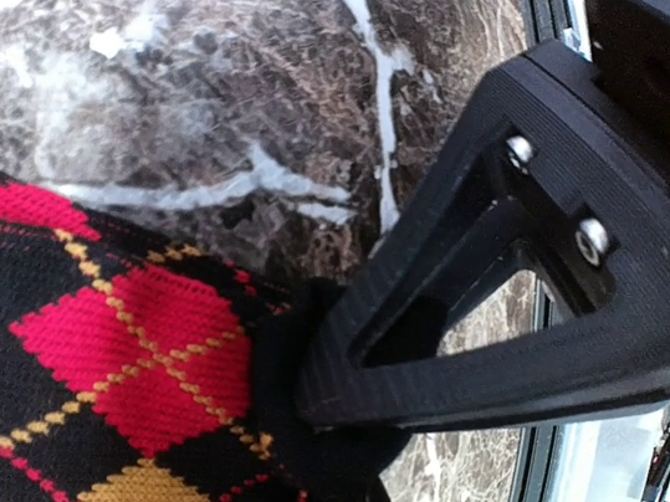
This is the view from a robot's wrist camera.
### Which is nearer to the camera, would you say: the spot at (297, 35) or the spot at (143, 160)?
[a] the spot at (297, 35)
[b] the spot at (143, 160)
b

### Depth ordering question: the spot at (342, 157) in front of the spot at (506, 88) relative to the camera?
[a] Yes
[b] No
b

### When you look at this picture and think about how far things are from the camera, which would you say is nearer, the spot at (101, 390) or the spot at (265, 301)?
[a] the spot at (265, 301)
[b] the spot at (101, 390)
b

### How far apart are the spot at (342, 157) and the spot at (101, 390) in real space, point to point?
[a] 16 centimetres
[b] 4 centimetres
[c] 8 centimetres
c

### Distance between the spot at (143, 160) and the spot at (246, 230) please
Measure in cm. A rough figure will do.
3 centimetres

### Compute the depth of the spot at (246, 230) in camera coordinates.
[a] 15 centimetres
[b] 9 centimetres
b

